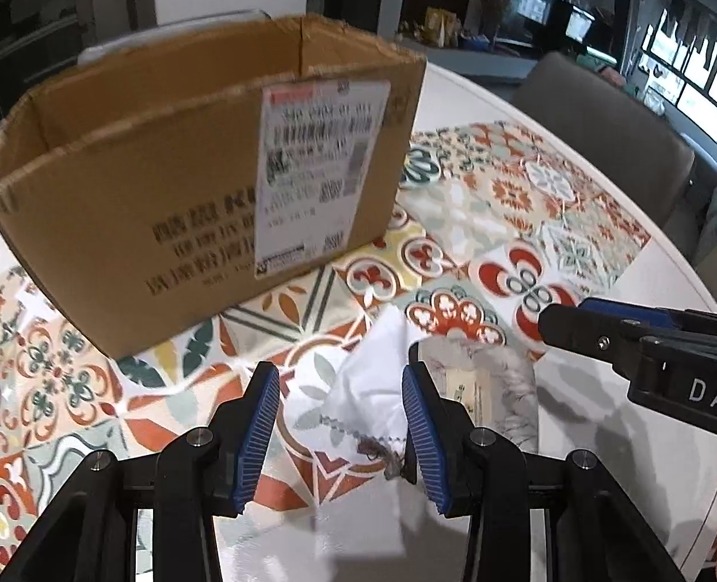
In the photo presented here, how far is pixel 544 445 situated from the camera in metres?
0.199

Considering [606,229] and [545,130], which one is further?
[545,130]

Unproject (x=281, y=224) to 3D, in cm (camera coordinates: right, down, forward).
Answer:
(-4.5, -3.9, 19.9)

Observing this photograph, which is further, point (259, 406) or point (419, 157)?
point (419, 157)

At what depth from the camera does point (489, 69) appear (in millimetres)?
2248

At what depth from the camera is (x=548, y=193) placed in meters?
0.373

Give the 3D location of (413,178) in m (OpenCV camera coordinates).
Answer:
(0.057, -0.115, 0.347)

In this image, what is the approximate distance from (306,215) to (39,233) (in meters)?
0.149

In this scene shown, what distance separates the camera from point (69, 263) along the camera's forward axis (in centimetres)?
12.2

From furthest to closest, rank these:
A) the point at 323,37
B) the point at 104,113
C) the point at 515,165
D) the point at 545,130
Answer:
the point at 545,130
the point at 515,165
the point at 323,37
the point at 104,113

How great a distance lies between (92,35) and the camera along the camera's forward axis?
2.704ft

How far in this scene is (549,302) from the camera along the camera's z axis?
0.273 meters

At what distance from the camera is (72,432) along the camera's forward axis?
16.0 cm

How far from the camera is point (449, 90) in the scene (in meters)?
0.532

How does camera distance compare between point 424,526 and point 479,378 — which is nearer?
point 424,526

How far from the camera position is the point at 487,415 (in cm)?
18.8

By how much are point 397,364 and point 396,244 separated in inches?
4.29

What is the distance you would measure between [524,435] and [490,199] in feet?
0.815

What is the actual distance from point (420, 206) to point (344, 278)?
115 mm

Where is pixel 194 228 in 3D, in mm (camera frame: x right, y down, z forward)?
(-81, -31, 160)

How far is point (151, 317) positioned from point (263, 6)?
137.2 centimetres

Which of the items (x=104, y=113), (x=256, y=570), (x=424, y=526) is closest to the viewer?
(x=256, y=570)

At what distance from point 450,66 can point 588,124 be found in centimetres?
208.0
